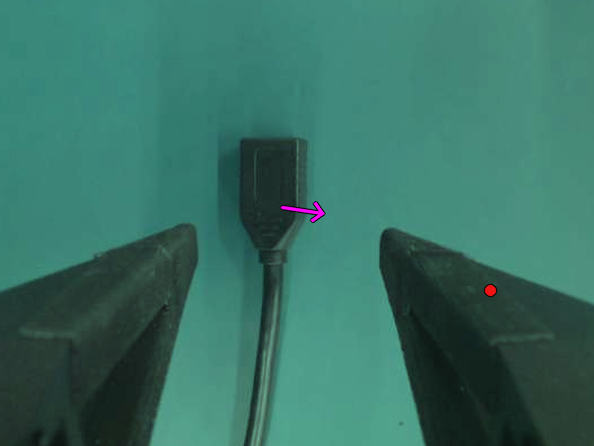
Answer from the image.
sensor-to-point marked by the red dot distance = 100 millimeters.
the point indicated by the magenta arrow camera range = 204 millimeters.
